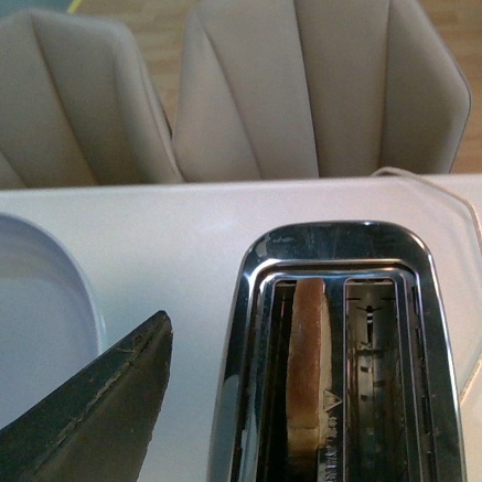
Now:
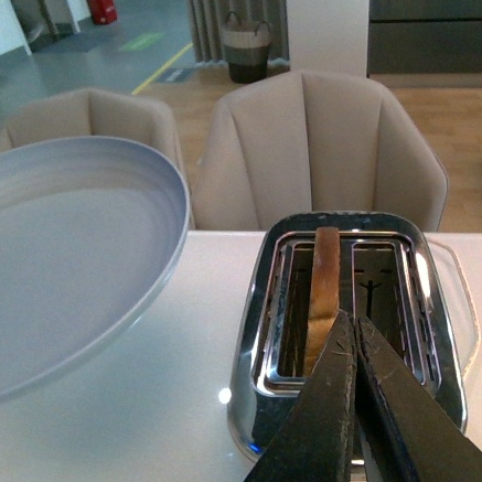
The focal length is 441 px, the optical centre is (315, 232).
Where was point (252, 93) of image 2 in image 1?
[227, 0]
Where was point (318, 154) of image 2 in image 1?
[315, 70]
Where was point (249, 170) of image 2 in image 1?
[236, 98]
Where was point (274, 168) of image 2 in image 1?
[264, 92]
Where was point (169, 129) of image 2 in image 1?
[134, 60]
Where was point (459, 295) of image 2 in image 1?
[477, 261]
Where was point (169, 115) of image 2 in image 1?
[131, 40]
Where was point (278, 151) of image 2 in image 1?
[267, 71]
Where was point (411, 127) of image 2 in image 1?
[428, 28]
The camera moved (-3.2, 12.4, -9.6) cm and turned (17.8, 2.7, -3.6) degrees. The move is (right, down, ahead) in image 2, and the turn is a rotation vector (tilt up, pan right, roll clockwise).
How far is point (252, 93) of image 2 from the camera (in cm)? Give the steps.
In image 1: (227, 0)
Lens distortion: small
Corrected for the turn = (227, 0) rotated by (-17.8, -2.7, 3.6) degrees = (225, 148)
Shift in y = 148 - 93 = 55 px
Pixels from centre = 148 - 232 = -84 px
Depth = (focal length × move down - pixels from centre × move ahead) / shift = (441 × 12.4 - (-84) × (-9.6)) / 55 = (5468.4 - 806.4) / 55 = 4662 / 55 = 84.8 cm
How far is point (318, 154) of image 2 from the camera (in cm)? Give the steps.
In image 1: (315, 70)
Lens distortion: small
Corrected for the turn = (315, 70) rotated by (-17.8, -2.7, 3.6) degrees = (300, 213)
Shift in y = 213 - 154 = 59 px
Pixels from centre = 213 - 232 = -19 px
Depth = (focal length × move down - pixels from centre × move ahead) / shift = (441 × 12.4 - (-19) × (-9.6)) / 59 = (5468.4 - 182.4) / 59 = 5286 / 59 = 89.6 cm
